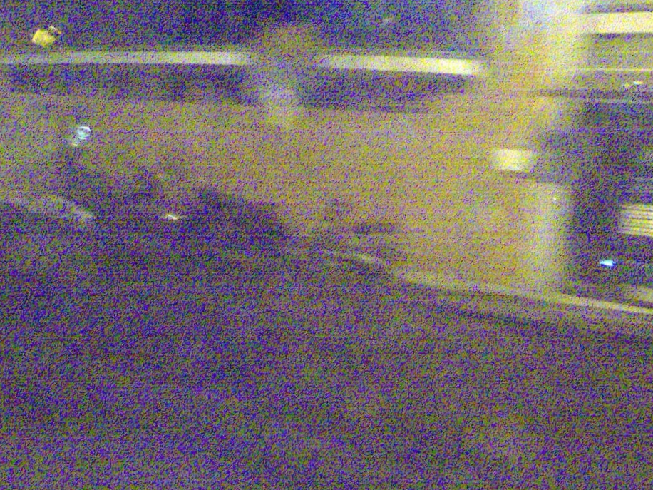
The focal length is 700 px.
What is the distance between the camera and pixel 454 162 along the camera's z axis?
10784 mm

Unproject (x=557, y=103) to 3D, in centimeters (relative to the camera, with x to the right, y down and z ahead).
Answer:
(326, -193, 1004)

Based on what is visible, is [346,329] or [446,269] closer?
[346,329]

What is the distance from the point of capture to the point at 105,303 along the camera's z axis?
7317 mm

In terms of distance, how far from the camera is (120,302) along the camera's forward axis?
7412 mm

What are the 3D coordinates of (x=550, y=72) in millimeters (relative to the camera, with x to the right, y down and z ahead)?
(3172, -2362, 10010)

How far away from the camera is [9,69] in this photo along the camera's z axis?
1577cm

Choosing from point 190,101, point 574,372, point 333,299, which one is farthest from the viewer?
point 190,101

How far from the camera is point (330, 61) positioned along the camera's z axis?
11048 millimetres

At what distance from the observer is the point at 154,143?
13958mm

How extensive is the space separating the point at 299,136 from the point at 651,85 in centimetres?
550

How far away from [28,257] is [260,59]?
4816mm

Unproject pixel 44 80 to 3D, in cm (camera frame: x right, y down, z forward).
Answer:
(-650, -364, 1574)

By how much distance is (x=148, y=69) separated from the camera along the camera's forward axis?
519 inches

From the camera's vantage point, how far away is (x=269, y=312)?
25.2 feet

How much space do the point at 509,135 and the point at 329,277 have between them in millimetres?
3358

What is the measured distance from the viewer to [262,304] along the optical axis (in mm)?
8148

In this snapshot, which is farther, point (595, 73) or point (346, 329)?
point (595, 73)

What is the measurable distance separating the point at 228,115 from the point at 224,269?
383cm

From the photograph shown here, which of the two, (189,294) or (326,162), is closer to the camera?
(189,294)

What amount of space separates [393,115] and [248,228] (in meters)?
3.02

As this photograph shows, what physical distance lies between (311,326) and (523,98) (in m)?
5.07

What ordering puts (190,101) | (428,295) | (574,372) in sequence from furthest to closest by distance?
(190,101), (428,295), (574,372)
